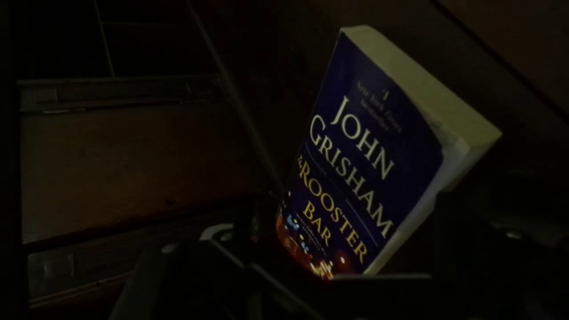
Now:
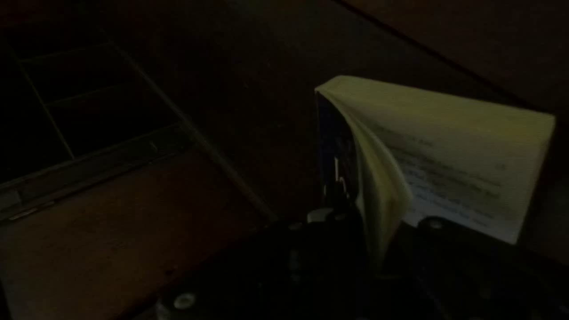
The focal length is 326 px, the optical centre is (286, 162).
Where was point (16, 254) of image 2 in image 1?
[41, 143]
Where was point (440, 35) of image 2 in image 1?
[495, 25]
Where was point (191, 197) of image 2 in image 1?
[209, 143]
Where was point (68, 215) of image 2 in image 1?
[94, 125]
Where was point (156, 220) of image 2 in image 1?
[171, 153]
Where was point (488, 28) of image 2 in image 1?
[544, 25]
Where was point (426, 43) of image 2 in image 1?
[478, 31]
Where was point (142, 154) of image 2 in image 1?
[175, 92]
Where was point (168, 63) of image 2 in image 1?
[224, 14]
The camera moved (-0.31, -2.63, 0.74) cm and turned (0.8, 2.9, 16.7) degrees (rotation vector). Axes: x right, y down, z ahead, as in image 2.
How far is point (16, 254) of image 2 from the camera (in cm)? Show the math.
Match in image 1: (41, 143)
Lens distortion: small
Without the rotation = (41, 143) rotated by (-0.8, -2.9, -16.7) degrees = (20, 223)
Parallax in y = 223 − 254 = -31 px
Pixels from centre = 223 − 162 = 61 px
Depth = (focal length × move down − pixels from centre × move ahead) / parallax = (326 × (-2.63) − 61 × 0.74) / (-31) = (-857.38 − 45.14) / (-31) = -902.52 / (-31) = 29.1 cm
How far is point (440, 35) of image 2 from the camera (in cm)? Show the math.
Match in image 1: (495, 25)
Lens distortion: small
Without the rotation = (495, 25) rotated by (-0.8, -2.9, -16.7) degrees = (426, -16)
Parallax in y = -16 − 35 = -51 px
Pixels from centre = -16 − 162 = -178 px
Depth = (focal length × move down − pixels from centre × move ahead) / parallax = (326 × (-2.63) − (-178) × 0.74) / (-51) = (-857.38 − (-131.72)) / (-51) = -725.66 / (-51) = 14.2 cm
